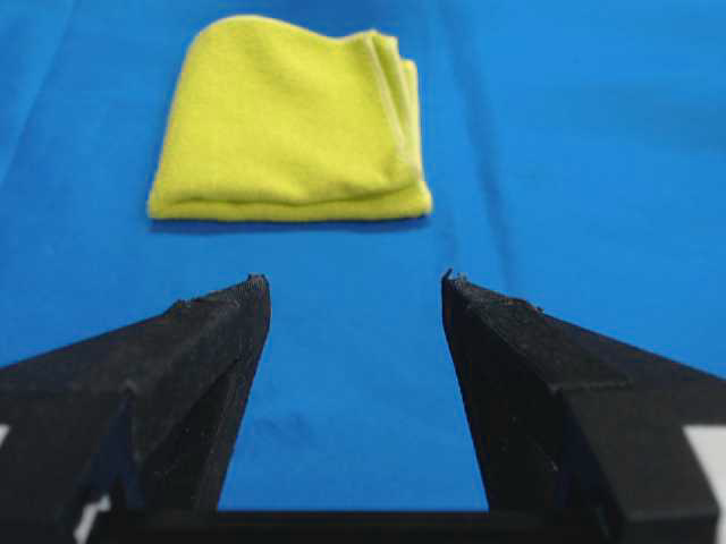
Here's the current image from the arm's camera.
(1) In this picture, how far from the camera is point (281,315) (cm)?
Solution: 36.2 centimetres.
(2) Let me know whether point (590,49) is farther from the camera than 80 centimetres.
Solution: No.
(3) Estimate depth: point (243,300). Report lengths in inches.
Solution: 5.5 inches.
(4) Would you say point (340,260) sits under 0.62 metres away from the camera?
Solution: Yes.
